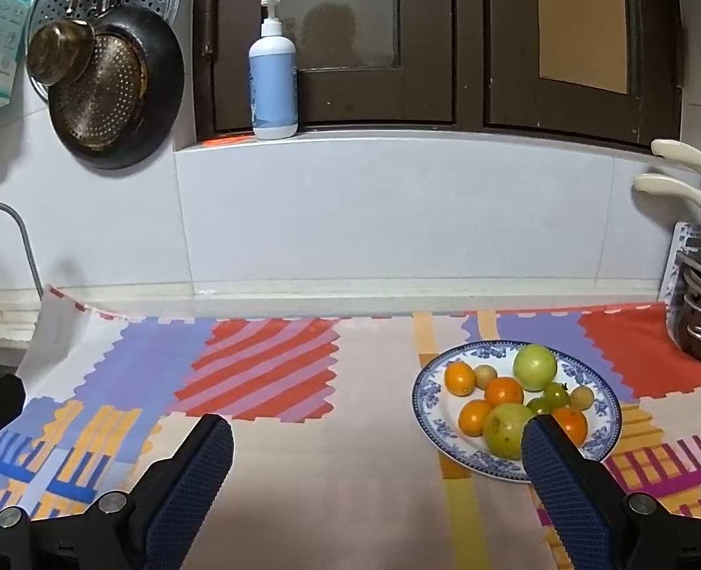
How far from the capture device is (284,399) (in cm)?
41.4

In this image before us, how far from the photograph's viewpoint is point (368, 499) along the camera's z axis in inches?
11.54

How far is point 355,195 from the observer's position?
1.641 ft

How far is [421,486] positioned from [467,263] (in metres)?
0.31

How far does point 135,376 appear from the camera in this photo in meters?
0.45

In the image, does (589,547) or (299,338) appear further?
(299,338)

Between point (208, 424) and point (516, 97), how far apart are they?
56.2 cm

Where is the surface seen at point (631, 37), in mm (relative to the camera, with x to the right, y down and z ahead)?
(428, -396, 442)

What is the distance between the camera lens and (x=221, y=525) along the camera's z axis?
0.27 meters

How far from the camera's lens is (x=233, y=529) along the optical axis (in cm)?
26.5

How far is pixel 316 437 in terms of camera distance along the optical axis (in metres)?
0.36

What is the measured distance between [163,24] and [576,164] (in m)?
0.56

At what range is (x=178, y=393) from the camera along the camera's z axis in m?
0.42

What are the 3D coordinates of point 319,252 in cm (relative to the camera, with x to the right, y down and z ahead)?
(-4.0, -4.2, 53.4)

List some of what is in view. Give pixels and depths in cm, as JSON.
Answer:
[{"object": "blue-and-white plate", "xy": [426, 410], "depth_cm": 37.6}]

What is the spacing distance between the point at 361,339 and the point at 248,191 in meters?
0.24

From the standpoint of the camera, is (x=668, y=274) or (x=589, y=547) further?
(x=668, y=274)

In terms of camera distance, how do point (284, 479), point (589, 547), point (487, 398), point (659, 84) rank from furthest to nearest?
point (659, 84), point (487, 398), point (284, 479), point (589, 547)
